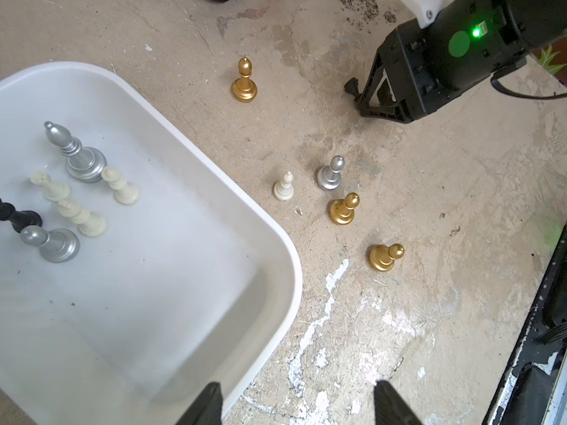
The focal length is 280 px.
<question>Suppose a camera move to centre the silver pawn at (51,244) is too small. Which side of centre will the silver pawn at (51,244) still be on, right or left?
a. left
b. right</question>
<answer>a. left</answer>
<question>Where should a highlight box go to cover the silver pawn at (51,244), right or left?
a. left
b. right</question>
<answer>a. left</answer>
